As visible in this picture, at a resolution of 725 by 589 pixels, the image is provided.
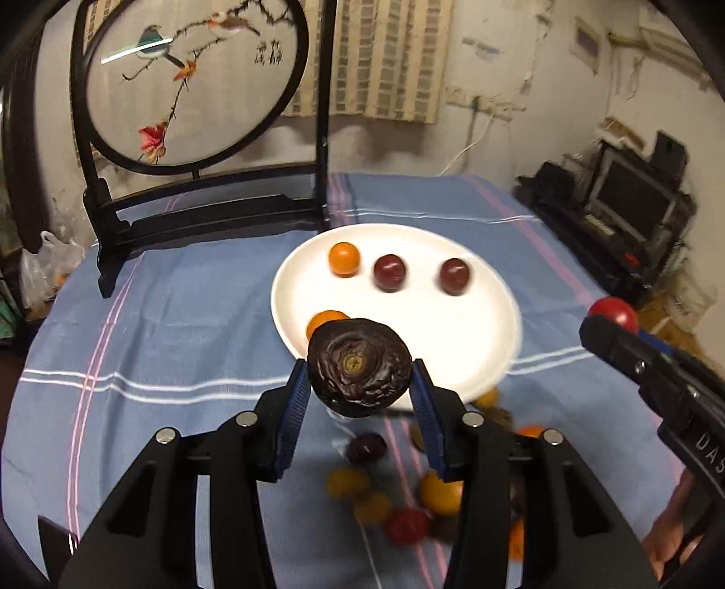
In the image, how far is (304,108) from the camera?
730 millimetres

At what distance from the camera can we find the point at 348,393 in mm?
104

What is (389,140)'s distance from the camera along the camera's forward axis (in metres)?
0.944

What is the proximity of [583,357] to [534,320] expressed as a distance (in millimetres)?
86

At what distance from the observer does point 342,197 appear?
0.474 metres

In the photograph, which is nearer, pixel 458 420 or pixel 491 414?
pixel 458 420

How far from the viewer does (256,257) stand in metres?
0.350

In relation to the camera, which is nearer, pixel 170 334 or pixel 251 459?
pixel 251 459

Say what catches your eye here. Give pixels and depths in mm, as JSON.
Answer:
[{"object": "dark wrinkly fruit", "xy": [360, 372], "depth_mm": 106}, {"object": "white plate", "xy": [476, 326], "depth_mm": 283}, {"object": "blue striped cloth", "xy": [181, 317], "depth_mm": 263}]

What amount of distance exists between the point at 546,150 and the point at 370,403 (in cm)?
150.2

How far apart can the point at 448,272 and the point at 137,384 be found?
0.347 m

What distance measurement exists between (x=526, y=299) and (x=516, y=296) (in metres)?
0.016

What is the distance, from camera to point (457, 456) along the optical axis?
0.065 metres

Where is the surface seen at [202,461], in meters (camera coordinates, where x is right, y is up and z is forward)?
(-0.046, -0.048, 0.062)

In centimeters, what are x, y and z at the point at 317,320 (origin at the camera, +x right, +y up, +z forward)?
(-3.4, -1.8, 22.7)

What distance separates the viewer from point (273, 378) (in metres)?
0.226

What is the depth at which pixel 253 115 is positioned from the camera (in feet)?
0.892
